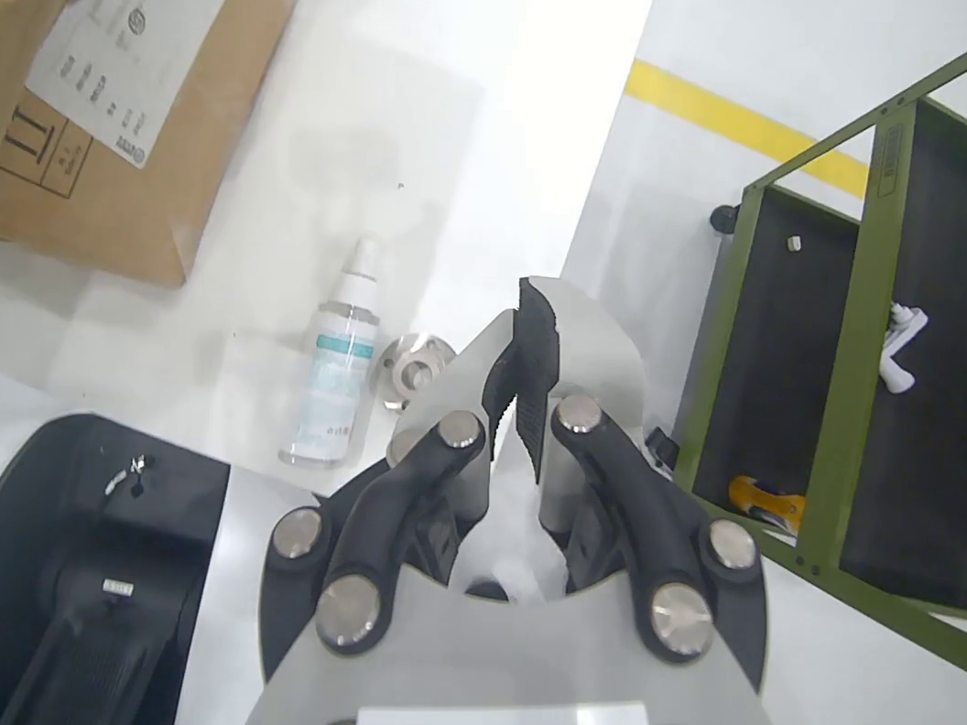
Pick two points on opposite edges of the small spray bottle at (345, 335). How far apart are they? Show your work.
Physical span ≈ 14.0 cm
Edges: (313, 461), (370, 240)
Span in the image = sqrt((370 - 313)^2 + (461 - 240)^2) = 228 px
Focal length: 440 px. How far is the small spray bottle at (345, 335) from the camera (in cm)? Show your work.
Depth = focal length * physical span / span in the image = 440 * 14.0 / 228 = 27.0 cm
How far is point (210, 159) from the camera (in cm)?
26.1
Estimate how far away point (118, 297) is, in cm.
28.4
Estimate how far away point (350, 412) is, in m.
0.27
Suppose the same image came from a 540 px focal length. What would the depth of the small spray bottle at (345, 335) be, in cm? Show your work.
Depth = focal length * physical span / span in the image = 540 * 14.0 / 228 = 33.2 cm
